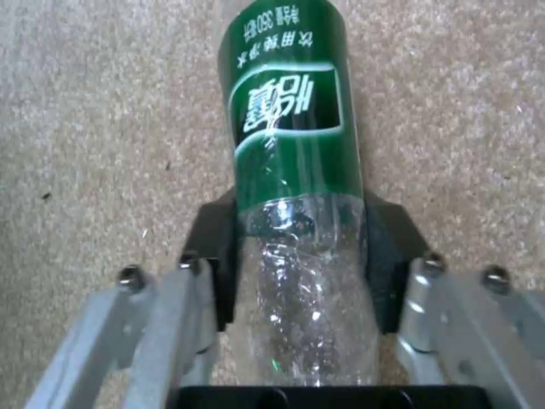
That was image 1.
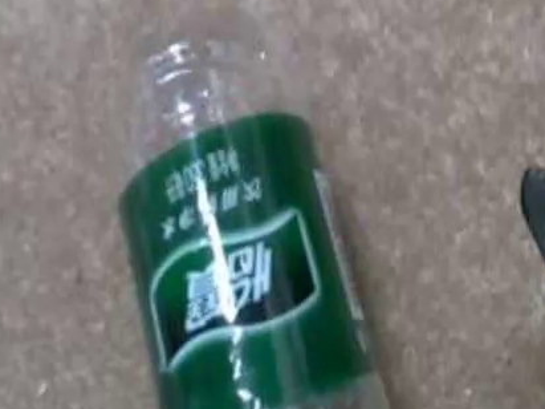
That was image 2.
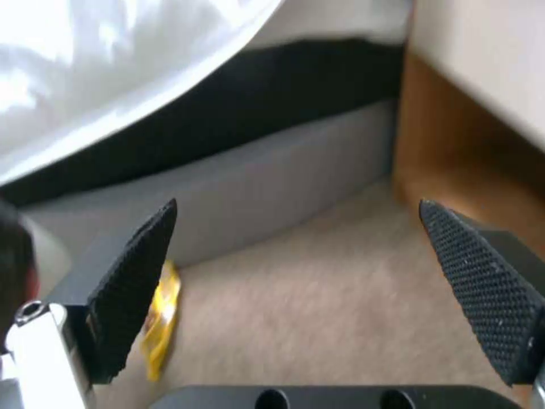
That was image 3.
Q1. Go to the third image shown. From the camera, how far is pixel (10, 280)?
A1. About 21.4 centimetres.

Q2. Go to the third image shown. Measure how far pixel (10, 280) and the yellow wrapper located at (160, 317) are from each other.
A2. About 36.7 centimetres.

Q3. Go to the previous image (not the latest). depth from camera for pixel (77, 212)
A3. About 23.7 centimetres.

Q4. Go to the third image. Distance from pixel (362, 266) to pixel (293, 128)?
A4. About 25.9 centimetres.

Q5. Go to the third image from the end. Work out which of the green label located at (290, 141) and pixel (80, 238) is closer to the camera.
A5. The green label located at (290, 141).

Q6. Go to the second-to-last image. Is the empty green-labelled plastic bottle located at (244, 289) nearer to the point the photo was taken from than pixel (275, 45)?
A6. Yes.

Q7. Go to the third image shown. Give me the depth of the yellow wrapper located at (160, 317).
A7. About 55.6 centimetres.

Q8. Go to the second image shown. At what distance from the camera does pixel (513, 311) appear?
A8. About 21.1 centimetres.

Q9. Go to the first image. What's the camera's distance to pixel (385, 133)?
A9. About 14.3 centimetres.

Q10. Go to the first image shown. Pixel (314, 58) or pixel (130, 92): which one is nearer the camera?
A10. Pixel (314, 58).

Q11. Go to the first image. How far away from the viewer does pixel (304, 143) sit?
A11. About 9.3 centimetres.

